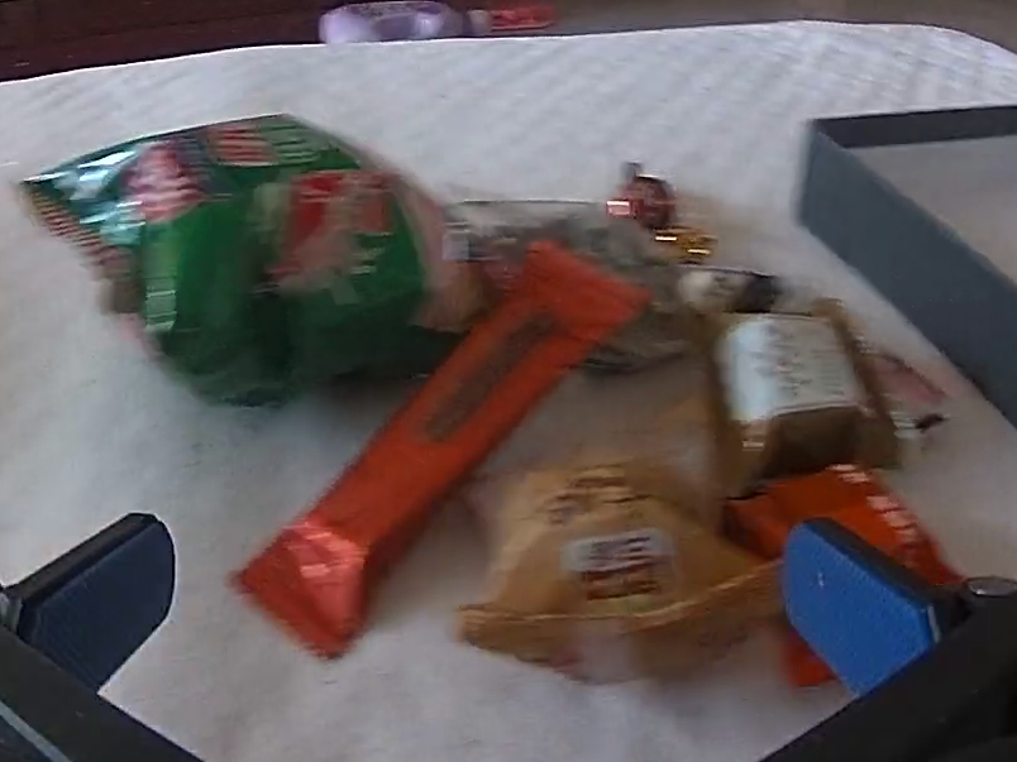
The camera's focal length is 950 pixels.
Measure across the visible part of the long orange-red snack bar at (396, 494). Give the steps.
Actual size ≈ 12.2 cm
Endpoints: (282, 622), (599, 269)
Size in the image = √((599 − 282)² + (622 − 269)²) = 474 px
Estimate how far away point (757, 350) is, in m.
0.248
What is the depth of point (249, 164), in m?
0.249
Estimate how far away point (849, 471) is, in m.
0.221
